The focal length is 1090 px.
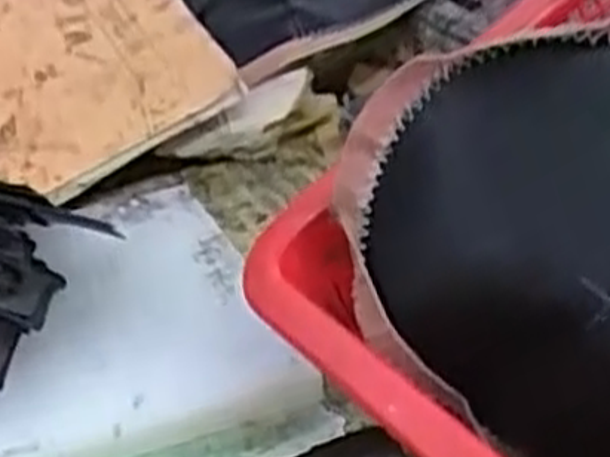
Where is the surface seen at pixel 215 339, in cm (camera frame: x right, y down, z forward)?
(-4.5, 5.6, 54.4)

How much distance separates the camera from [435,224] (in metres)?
0.422

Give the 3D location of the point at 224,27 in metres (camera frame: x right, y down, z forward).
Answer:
(-0.060, -0.147, 0.804)

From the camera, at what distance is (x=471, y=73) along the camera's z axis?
42.3 cm

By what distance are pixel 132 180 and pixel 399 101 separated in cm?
33.4

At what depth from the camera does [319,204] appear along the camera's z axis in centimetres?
46.7

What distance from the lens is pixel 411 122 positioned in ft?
1.435

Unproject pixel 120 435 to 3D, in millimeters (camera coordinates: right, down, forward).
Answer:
(-86, 96, 496)

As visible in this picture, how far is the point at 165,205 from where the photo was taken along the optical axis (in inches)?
25.88

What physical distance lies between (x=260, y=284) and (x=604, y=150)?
146 mm

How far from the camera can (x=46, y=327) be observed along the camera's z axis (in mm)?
519

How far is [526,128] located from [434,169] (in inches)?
1.64

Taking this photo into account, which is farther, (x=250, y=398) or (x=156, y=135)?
(x=156, y=135)

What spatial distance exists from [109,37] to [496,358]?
1.543 feet

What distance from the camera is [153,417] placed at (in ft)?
1.660

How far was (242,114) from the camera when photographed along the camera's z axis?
0.727m

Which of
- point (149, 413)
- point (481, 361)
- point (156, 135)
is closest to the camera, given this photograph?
point (481, 361)

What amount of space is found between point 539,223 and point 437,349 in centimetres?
6.3

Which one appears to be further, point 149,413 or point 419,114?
point 149,413

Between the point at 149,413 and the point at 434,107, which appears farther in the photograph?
the point at 149,413

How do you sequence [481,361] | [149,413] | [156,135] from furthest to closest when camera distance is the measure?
[156,135], [149,413], [481,361]

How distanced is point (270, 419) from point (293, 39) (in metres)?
0.335

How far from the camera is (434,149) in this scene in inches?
17.04
